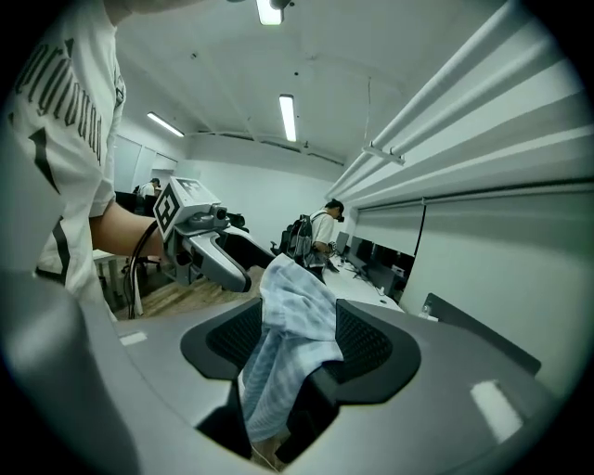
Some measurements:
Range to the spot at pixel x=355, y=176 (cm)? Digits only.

190.4

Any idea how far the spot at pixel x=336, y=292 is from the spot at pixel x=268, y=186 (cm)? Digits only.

355.7

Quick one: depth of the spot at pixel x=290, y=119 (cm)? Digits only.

187.2

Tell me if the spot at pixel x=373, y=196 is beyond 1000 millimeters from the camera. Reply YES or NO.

YES

